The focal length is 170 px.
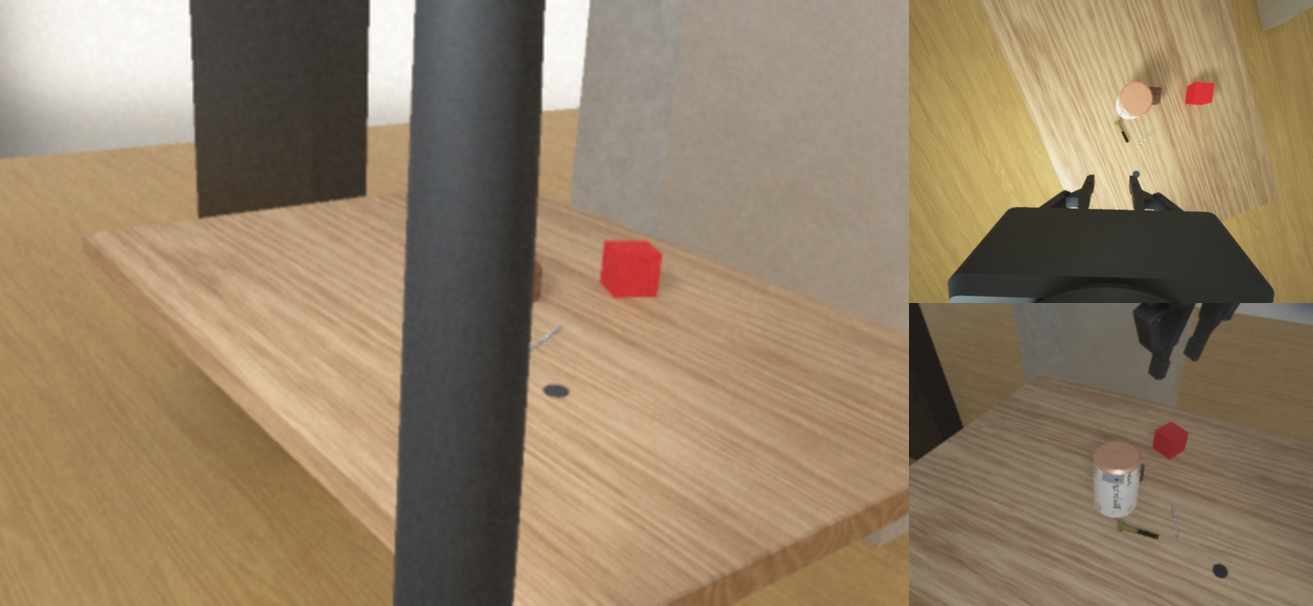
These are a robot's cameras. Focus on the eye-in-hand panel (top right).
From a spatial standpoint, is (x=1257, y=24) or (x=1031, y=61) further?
(x=1257, y=24)

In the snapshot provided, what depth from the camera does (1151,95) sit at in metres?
0.365

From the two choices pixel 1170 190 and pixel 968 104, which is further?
pixel 968 104

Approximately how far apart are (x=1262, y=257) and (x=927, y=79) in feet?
10.465

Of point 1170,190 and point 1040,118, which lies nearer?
point 1040,118

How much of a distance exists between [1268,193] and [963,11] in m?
2.039

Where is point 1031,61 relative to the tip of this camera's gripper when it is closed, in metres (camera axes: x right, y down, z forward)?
(-0.209, -0.265, 0.275)

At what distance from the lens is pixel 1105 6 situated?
43.8 centimetres

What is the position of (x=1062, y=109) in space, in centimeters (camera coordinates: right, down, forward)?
(-13.4, -11.5, 46.7)

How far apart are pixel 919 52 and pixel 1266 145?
83.59 inches

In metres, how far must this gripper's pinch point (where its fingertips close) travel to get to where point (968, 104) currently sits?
1.625

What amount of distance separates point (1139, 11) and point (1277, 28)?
1.620 m

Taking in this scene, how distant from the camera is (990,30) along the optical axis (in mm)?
1247

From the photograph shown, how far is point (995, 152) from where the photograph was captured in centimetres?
136.3

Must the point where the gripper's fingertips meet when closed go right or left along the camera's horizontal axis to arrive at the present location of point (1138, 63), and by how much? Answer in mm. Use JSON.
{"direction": "right", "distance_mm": 75}

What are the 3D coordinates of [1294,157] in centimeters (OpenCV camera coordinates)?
(158.3, 5.2, 147.3)

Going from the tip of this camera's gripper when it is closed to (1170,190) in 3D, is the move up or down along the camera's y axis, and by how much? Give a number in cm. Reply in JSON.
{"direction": "down", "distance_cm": 8.9}

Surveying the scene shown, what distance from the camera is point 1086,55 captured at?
45.1cm

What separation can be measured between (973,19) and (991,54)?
0.257 meters

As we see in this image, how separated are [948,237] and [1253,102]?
2.189 m

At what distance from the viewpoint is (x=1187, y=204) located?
51.8cm

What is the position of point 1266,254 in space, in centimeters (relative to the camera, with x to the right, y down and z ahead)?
(144.7, 96.0, 158.7)

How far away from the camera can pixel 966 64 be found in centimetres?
127.0

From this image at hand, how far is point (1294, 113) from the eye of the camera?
4.668 feet

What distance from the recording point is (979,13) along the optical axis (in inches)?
48.41
